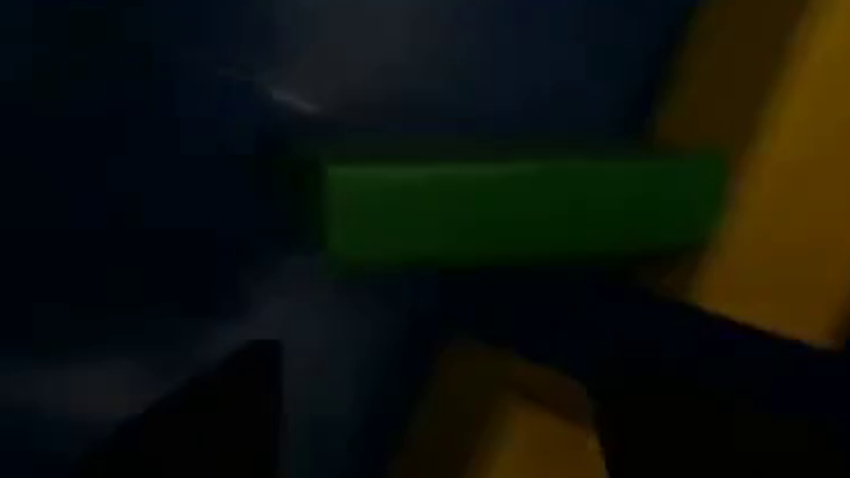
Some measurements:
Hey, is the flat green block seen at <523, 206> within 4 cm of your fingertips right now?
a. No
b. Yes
b
